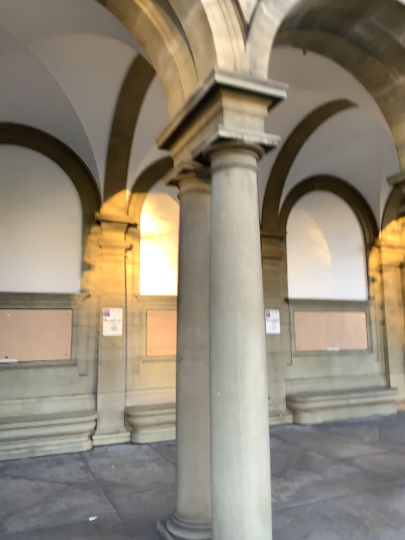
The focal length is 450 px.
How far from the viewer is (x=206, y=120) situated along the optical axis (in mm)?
3398

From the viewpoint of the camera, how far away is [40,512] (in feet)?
13.4

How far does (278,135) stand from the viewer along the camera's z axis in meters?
3.42

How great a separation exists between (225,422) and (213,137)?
201cm

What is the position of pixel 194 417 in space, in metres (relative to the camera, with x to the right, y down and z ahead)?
(-0.06, 1.23, 3.57)

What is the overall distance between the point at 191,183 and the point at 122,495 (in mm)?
3123

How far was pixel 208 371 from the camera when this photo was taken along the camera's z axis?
11.0 ft

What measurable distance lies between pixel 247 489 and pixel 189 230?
2017 millimetres

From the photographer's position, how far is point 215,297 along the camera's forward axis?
124 inches

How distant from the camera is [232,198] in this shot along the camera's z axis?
3.21m

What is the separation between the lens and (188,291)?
3.74 metres

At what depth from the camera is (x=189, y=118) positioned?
3688 millimetres

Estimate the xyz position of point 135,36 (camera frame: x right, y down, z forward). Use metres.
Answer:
(-0.63, -2.15, 4.19)

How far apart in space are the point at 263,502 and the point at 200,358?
111 cm

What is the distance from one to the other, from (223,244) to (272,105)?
3.76 feet

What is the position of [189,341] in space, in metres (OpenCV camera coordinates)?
(-0.10, 0.64, 3.66)

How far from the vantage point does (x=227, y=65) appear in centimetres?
335

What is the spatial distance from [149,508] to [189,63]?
13.2 feet
